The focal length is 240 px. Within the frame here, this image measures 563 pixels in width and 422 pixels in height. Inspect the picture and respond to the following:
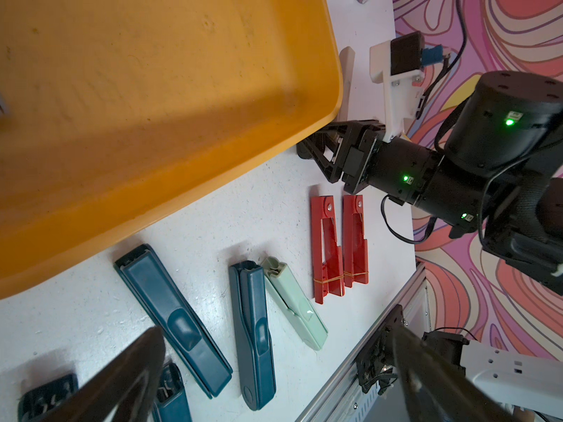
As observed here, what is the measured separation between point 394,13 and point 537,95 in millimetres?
614

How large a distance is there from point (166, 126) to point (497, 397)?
0.520 metres

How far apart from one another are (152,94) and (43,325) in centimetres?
17.4

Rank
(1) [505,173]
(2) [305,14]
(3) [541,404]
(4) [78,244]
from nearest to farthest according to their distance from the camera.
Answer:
1. (4) [78,244]
2. (1) [505,173]
3. (2) [305,14]
4. (3) [541,404]

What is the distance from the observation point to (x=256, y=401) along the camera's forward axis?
0.788ft

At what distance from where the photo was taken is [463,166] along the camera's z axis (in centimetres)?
20.5

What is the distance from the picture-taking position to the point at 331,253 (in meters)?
0.347

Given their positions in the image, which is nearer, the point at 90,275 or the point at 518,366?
the point at 90,275

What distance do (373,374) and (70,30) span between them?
1.902ft

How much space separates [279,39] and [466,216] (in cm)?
27.8

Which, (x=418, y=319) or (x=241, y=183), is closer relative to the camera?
(x=241, y=183)

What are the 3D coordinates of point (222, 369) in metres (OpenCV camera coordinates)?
(-0.052, 0.130, 0.208)

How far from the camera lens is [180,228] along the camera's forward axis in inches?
8.33

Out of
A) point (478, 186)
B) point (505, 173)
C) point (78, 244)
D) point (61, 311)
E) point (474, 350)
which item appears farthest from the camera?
point (474, 350)

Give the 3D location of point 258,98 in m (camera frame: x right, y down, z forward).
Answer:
(-0.027, -0.123, 0.271)

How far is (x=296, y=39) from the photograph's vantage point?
0.938 feet

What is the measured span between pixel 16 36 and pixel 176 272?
0.598 ft

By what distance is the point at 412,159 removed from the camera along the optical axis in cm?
24.0

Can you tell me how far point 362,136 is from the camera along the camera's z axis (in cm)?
24.7

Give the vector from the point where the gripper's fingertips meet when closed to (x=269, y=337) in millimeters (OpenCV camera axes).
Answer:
(-10, 74, 150)

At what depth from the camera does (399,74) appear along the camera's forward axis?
23.5 centimetres

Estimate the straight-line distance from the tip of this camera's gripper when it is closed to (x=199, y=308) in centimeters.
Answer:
15.6

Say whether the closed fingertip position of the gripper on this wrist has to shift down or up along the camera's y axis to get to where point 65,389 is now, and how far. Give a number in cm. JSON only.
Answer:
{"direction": "down", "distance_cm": 5.9}

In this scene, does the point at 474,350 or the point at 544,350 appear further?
the point at 544,350

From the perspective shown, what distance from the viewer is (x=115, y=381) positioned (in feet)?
0.223

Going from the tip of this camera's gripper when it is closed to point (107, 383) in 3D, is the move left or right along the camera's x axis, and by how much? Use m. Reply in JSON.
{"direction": "left", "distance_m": 0.046}

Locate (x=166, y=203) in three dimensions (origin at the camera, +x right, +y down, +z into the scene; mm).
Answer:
(-68, -4, 138)
